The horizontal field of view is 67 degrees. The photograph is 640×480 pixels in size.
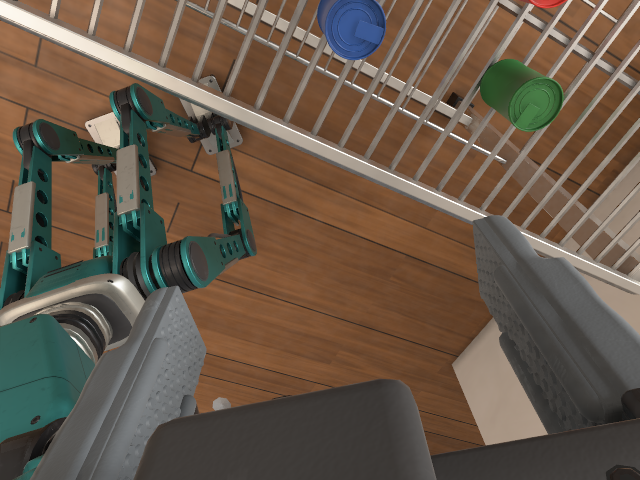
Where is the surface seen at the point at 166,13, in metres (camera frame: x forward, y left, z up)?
(1.222, 0.391, 0.578)

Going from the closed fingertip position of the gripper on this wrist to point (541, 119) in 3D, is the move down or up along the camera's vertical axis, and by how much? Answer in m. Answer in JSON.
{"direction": "up", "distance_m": 0.137}

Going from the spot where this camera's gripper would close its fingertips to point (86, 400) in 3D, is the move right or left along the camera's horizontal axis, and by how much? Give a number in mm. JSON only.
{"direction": "left", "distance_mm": 59}

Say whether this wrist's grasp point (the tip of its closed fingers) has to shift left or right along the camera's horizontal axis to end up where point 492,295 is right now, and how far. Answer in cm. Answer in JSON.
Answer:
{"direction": "right", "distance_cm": 4.8}

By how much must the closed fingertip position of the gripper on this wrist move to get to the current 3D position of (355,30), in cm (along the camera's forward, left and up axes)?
(26.1, -2.7, 19.9)

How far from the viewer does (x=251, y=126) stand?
53.3cm

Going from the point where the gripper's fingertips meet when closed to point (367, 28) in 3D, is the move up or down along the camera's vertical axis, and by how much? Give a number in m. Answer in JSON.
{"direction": "up", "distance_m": 0.200}

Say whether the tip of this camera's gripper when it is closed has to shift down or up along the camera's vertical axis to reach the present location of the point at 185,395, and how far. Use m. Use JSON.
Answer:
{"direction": "down", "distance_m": 0.030}

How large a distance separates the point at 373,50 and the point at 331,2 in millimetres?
55

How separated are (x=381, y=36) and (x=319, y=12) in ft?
0.26

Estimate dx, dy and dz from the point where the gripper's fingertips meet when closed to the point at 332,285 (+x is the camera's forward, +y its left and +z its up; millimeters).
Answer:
(1597, -42, -151)

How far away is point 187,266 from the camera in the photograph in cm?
70.6

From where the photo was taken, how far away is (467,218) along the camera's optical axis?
24.04 inches

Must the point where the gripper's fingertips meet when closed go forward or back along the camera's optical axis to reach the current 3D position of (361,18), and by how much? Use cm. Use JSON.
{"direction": "forward", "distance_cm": 25.6}

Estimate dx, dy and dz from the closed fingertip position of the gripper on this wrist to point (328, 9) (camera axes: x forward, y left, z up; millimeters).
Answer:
(258, -4, 216)

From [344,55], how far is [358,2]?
1.73 inches

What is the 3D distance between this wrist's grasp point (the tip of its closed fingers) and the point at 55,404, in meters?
0.39

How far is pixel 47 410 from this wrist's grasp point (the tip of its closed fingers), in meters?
0.39

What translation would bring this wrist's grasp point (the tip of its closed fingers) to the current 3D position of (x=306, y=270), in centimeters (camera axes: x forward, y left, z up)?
(154.9, 5.2, -9.3)

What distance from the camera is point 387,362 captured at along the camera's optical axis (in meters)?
2.01
